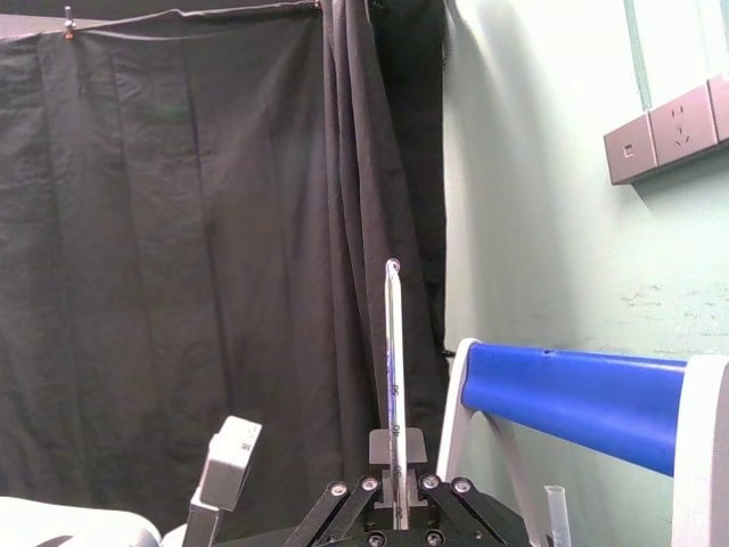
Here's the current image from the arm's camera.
What's the distance between the spot at (x=264, y=391) and the spot at (x=448, y=294), in centimetres? Answer: 62.2
camera to the spot at (x=264, y=391) distance pls
Report lengths in centimetres. Answer: 117.2
What distance separates the spot at (x=254, y=276) from the camera, in centimetres? Answer: 119.1
